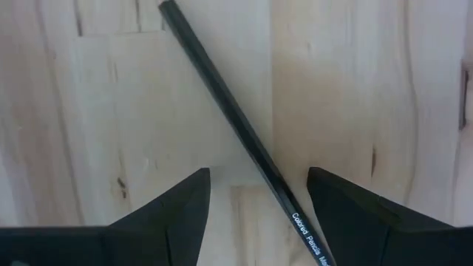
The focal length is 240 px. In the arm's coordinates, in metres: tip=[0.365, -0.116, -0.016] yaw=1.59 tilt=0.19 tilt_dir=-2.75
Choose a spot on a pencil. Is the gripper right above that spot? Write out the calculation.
Pencil: at (240, 137)
Where the gripper would land: (260, 174)
Error right in the image ≈ -0.009 m
Error up in the image ≈ 0.017 m
Image right, in the arm's axes = (cos(yaw), sin(yaw)) = (cos(1.59), sin(1.59)) = (-0.019, 1.000)
Image up, in the arm's axes = (-sin(yaw), cos(yaw)) = (-1.000, -0.019)
Move = error right × image right + error up × image up = -0.009 × (-0.019, 1.000) + 0.017 × (-1.000, -0.019) = (-0.017, -0.009) m
Goal = tip + move = (0.365, -0.116) + (-0.017, -0.009) = (0.348, -0.125) m
Distance to move = √((-0.017)² + (-0.009)²) = 0.019 m
Lined up (within 0.02 m)? 0.019 < 0.02, so yes
